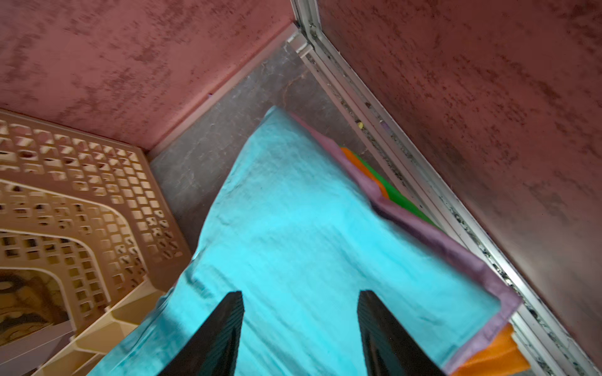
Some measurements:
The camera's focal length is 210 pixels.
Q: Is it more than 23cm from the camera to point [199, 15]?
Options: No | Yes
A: Yes
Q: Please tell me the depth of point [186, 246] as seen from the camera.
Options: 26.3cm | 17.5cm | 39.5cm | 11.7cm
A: 39.5cm
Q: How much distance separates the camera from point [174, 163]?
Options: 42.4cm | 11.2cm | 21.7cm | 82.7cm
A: 42.4cm
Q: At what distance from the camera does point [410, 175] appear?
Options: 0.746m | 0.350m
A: 0.350m
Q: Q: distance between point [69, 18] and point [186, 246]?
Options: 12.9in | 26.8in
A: 12.9in
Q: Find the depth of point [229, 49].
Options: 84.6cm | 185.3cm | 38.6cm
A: 38.6cm
